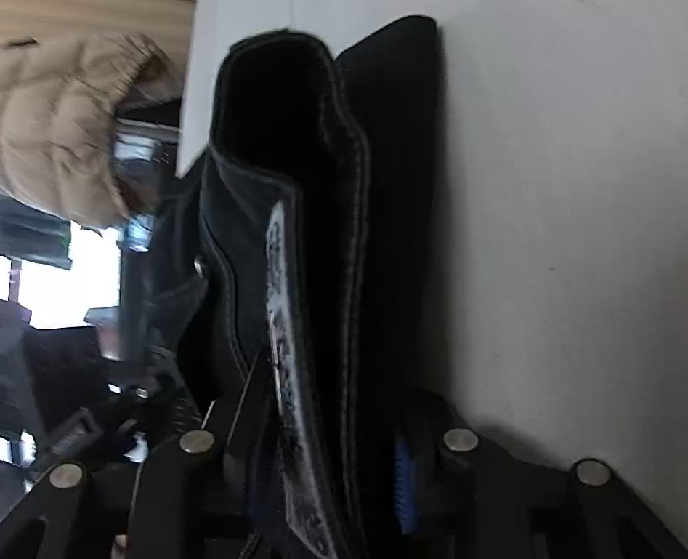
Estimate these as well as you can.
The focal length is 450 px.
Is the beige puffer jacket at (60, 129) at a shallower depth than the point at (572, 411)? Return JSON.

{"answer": false}

